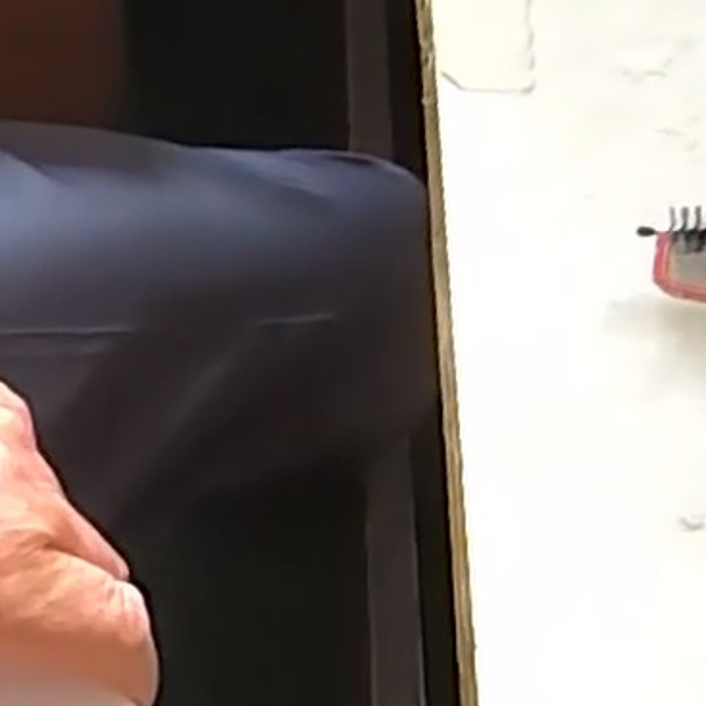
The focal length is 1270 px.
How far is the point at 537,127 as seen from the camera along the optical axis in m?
0.314

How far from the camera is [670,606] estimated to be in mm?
292

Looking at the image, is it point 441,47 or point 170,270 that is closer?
point 441,47

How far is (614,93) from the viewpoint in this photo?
1.040 feet

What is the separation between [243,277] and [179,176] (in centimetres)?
4.6

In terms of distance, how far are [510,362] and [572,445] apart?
2.3cm

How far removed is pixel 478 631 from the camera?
0.951ft

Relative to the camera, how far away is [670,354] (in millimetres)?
305

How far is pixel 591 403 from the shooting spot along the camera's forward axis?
0.985 feet

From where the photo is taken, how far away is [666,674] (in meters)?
0.289

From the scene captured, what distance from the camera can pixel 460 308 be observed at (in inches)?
11.98

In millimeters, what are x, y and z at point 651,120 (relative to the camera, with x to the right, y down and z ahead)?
(72, -57, 317)

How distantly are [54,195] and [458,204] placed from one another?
18.8 centimetres

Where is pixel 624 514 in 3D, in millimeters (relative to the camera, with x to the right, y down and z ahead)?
(59, 35, 295)

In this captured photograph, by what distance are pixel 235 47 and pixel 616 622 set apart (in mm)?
953

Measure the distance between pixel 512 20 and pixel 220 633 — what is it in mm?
519

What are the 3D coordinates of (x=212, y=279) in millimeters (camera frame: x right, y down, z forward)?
(-51, -26, 453)

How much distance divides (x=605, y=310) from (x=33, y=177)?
228 millimetres

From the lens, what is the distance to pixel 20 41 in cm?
65.1
